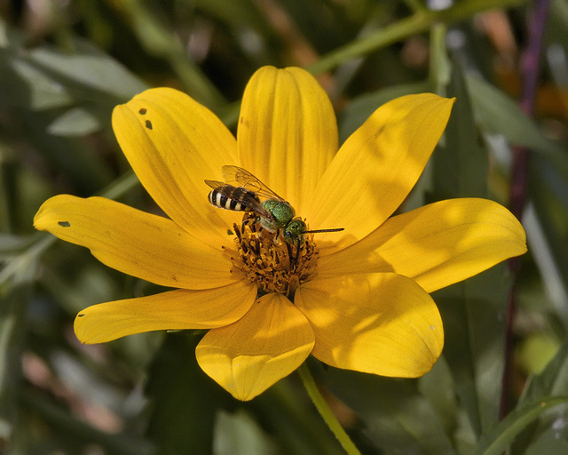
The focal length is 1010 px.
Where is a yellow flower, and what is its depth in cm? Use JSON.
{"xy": [255, 269], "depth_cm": 10.1}
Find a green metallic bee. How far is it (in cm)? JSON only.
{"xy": [251, 202], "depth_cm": 10.2}
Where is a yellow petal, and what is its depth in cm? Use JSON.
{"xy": [435, 243], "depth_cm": 9.2}
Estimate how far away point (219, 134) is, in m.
0.100
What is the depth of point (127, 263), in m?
0.091
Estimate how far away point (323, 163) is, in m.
0.101
